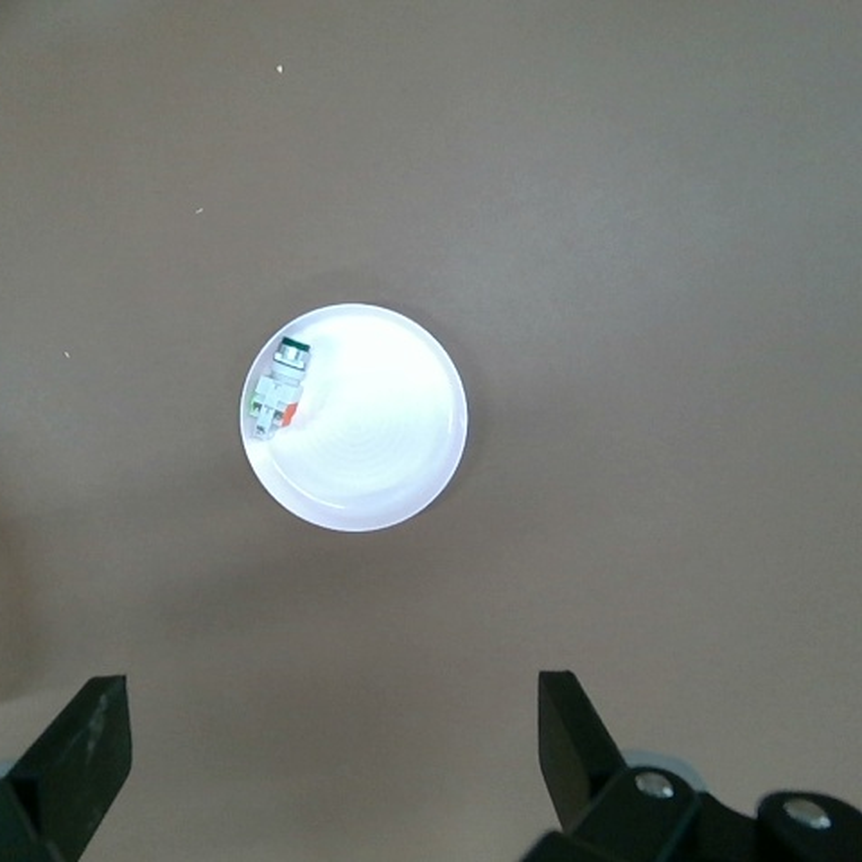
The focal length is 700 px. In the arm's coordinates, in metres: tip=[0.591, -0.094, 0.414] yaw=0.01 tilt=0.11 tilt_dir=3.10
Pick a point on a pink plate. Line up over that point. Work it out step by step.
Pink plate: pixel (403, 449)
Going straight down, the gripper lands at: (414, 451)
Gap right in the image ≈ -0.009 m
Gap up in the image ≈ 0.001 m
Image right, in the arm's axes = (cos(yaw), sin(yaw)) = (cos(0.01), sin(0.01)) = (1.000, 0.010)
Image up, in the arm's axes = (-sin(yaw), cos(yaw)) = (-0.010, 1.000)
Move = gap right × image right + gap up × image up = -0.009 × (1.000, 0.010) + 0.001 × (-0.010, 1.000) = (-0.009, 0.001) m
Target = tip + move = (0.591, -0.094) + (-0.009, 0.001) = (0.582, -0.093) m
Distance to move = √((-0.009)² + 0.001²) = 0.009 m
Already lined up (within 0.02 m)? 0.009 < 0.02, so yes
